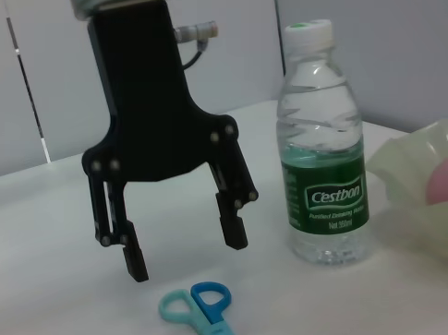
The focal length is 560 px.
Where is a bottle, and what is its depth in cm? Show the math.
Pixel: (323, 166)
Endpoints: (311, 21), (329, 264)
Size in pixels = sqrt((329 - 311)^2 + (264 - 21)^2) = 244 px
True size: about 17.6 cm
Distance from the camera = focal length * true size / size in pixels = 560 * 17.6 / 244 = 40.4 cm
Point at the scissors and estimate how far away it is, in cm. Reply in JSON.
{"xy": [212, 327], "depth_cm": 36.9}
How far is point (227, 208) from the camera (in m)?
0.343
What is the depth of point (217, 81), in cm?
88.3
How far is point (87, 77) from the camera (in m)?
0.824
